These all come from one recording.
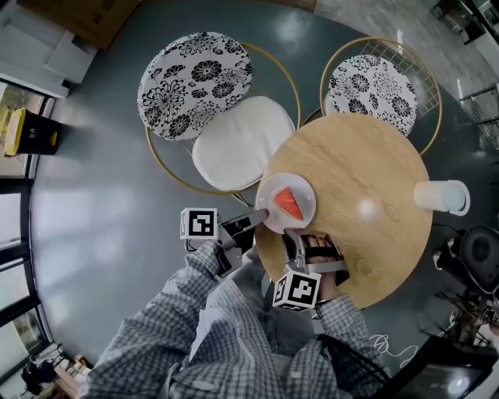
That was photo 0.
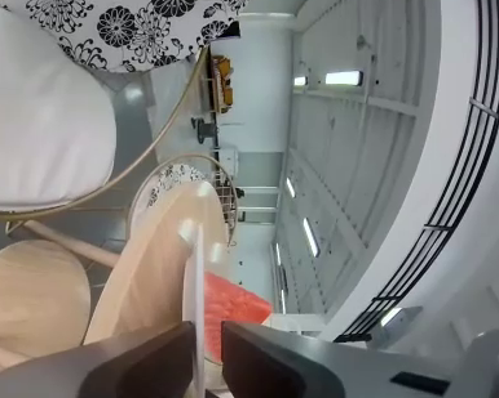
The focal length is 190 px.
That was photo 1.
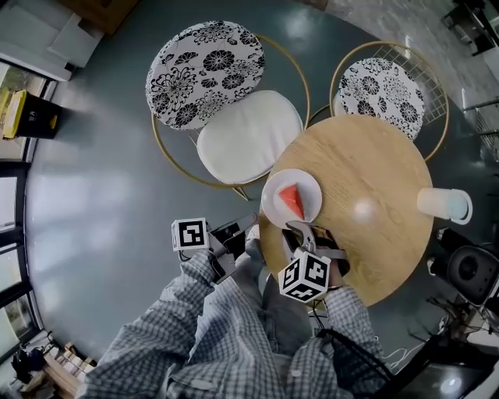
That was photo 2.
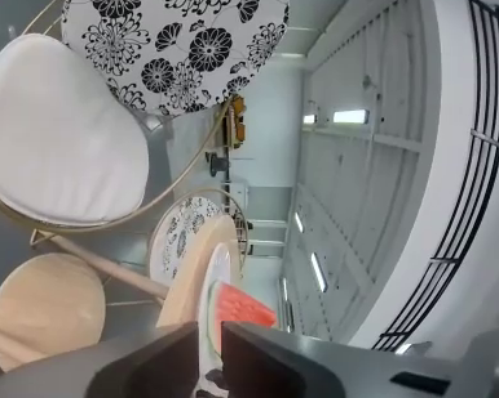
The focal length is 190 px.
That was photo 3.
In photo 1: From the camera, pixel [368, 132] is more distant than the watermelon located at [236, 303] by 2.53 metres.
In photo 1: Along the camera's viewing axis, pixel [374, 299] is 2.75 metres out.
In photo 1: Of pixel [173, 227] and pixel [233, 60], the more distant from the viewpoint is pixel [233, 60].
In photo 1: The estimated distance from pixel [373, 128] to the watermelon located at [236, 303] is 3.16 metres.
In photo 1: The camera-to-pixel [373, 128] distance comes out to 2.55 metres.
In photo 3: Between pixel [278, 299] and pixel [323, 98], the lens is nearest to pixel [323, 98].
